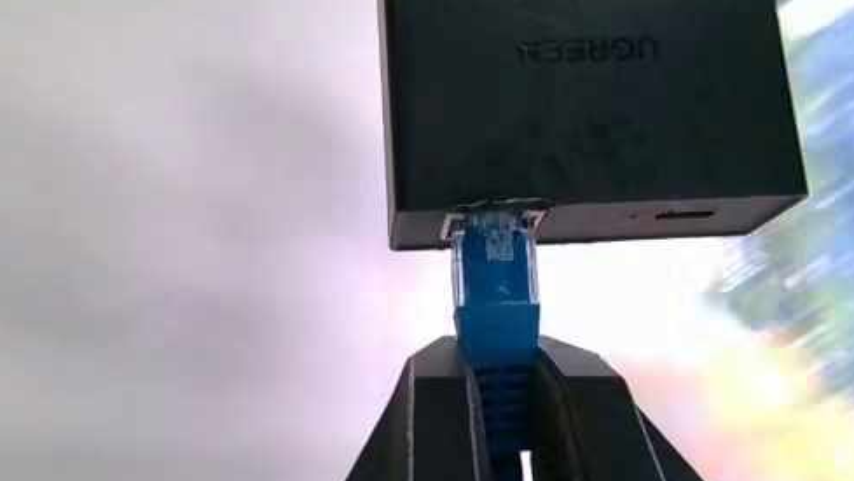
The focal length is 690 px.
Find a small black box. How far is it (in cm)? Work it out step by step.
Pixel: (584, 65)
Opposite edges: (384, 87), (785, 67)
Apparent size = √((785 − 384)² + (87 − 67)²) = 401 px
True size ≈ 5.2 cm
Distance from the camera = focal length × true size / apparent size = 690 × 5.2 / 401 = 8.9 cm
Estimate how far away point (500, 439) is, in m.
0.089
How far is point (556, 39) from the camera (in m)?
0.088
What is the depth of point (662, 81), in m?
0.087
